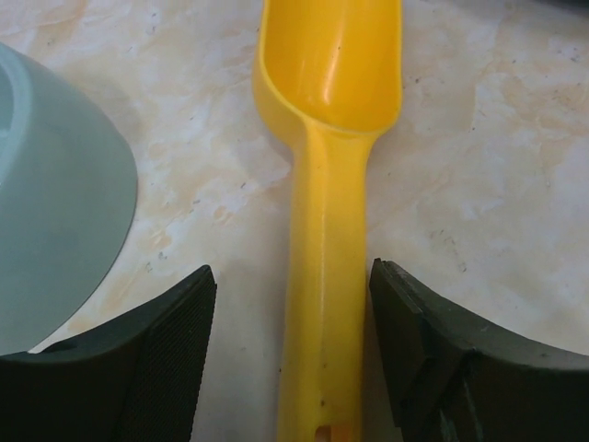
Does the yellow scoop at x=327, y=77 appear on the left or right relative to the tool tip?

right

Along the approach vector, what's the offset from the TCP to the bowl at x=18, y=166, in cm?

2.1

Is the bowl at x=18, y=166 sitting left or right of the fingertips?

left

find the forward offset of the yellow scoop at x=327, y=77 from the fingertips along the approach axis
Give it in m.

0.077

